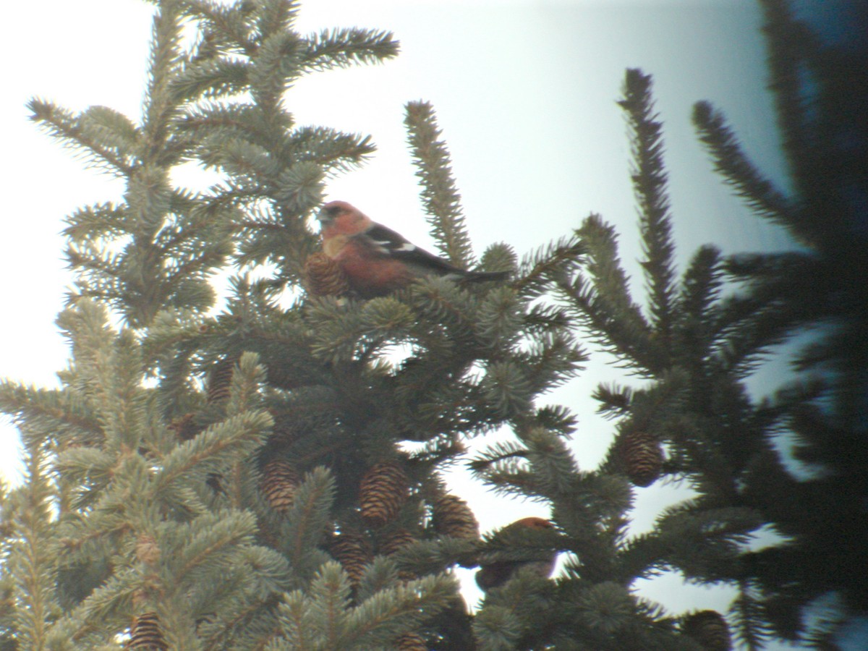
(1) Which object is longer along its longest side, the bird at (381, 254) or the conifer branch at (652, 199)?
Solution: The conifer branch.
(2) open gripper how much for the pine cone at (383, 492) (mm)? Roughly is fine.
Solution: Approx. 36 mm.
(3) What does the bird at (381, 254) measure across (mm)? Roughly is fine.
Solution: Approx. 63 mm.
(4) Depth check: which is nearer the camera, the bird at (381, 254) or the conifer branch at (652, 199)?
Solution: The conifer branch.
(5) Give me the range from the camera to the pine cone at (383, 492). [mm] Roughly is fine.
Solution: Approx. 835 mm.
